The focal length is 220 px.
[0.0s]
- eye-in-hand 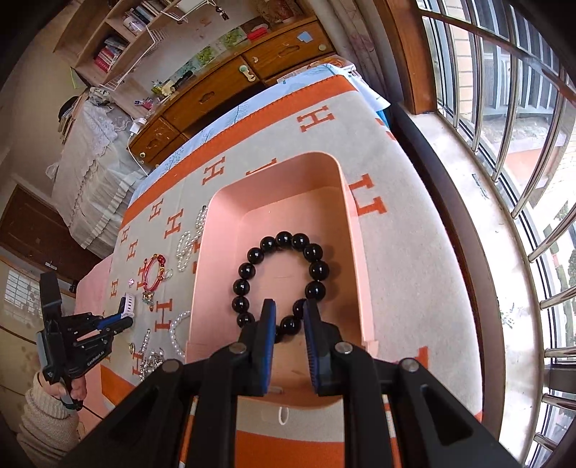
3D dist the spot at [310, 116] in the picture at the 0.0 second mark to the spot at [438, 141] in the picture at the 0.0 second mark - 54.8 cm
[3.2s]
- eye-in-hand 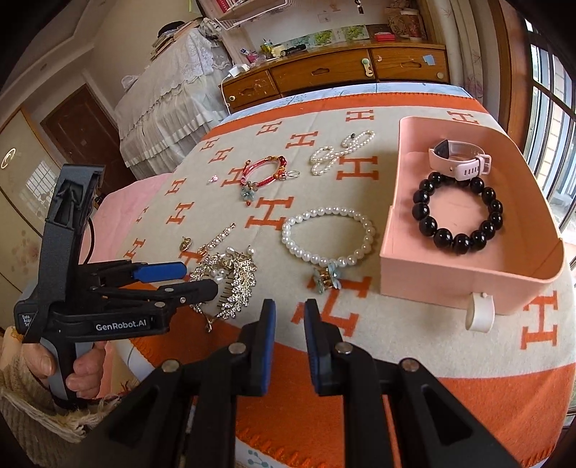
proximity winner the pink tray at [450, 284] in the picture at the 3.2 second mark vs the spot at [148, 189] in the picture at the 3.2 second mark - The pink tray at [450, 284] in the picture at the 3.2 second mark
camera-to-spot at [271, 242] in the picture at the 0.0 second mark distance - 19.2 cm
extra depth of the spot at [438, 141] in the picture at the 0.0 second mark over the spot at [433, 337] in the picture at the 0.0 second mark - 41.3 cm
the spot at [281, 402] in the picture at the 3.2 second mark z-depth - 12.1 cm
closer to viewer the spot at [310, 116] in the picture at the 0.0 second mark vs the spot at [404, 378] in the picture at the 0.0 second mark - The spot at [404, 378] in the picture at the 0.0 second mark
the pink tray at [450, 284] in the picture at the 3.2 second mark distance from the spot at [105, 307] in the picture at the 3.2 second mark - 20.0 cm
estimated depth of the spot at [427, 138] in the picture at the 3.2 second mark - 18.1 cm
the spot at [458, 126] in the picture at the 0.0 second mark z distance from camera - 47.1 cm
